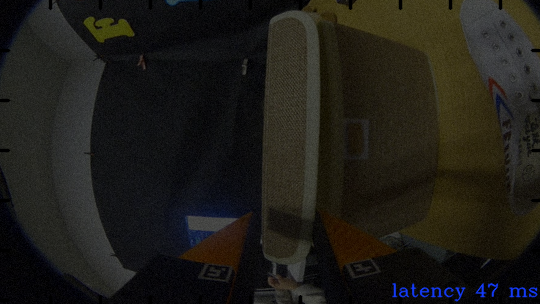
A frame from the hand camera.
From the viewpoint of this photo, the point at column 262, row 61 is 109 cm away.
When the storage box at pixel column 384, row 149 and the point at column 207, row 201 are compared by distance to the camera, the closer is the storage box at pixel column 384, row 149.
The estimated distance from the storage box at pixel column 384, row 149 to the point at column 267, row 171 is 11 cm.
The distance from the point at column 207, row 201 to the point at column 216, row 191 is 9 cm.
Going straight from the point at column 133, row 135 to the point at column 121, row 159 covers 19 cm.
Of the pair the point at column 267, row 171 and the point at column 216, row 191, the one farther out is the point at column 216, row 191.
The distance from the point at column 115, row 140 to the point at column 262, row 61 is 110 cm.
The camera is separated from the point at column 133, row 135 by 102 cm.
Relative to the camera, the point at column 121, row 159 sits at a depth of 100 cm.
